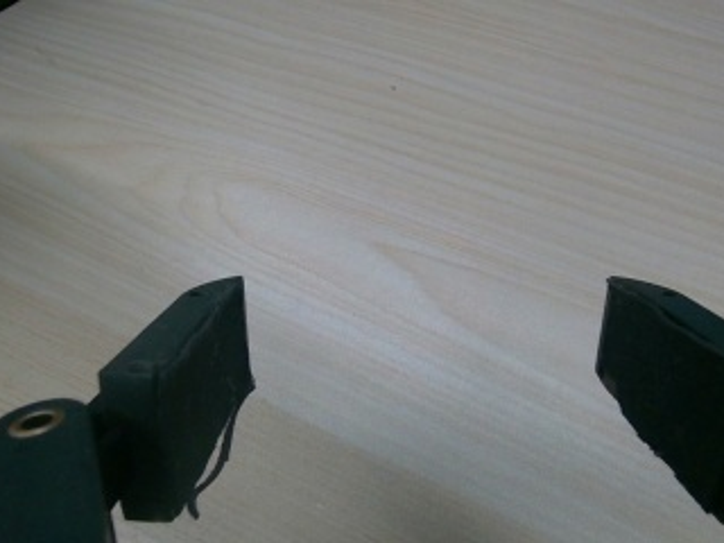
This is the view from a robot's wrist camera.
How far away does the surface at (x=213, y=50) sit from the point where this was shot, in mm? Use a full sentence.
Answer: The camera is separated from the surface at (x=213, y=50) by 254 millimeters.
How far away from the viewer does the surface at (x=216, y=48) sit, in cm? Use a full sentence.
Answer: In this image, the depth of the surface at (x=216, y=48) is roughly 25.5 centimeters.
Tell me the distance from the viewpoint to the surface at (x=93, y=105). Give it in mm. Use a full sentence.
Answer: In this image, the depth of the surface at (x=93, y=105) is roughly 228 millimeters.
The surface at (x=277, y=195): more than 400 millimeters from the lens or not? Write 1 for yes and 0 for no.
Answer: 0
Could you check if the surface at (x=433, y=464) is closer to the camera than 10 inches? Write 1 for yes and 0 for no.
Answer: 1
